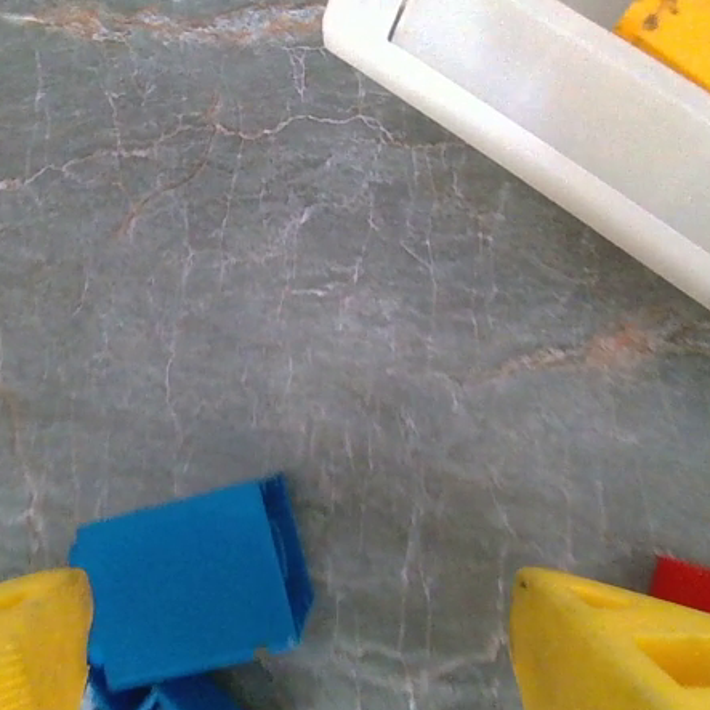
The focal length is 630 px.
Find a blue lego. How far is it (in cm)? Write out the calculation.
Position in the image: (197, 577)
Edges: (170, 504), (212, 668)
Apparent size = √((212 − 170)² + (668 − 504)²) = 169 px
Actual size ≈ 3.2 cm
Distance = focal length × actual size ÷ apparent size = 630 × 3.2 ÷ 169 = 11.9 cm
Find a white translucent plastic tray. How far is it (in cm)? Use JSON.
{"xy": [518, 68], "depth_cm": 11.5}
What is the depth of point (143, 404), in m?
0.16
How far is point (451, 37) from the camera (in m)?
0.12
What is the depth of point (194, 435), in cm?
15.5
